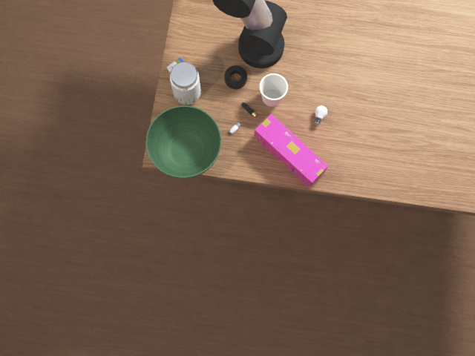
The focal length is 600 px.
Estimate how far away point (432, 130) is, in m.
1.634
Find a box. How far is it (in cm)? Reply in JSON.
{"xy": [290, 150], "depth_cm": 155.0}
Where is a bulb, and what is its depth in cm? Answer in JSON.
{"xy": [320, 114], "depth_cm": 161.1}
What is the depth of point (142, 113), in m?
2.300
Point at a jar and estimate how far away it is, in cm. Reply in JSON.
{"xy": [185, 83], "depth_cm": 152.5}
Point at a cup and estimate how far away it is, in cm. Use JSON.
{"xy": [273, 89], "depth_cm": 165.2}
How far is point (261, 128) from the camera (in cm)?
156.4
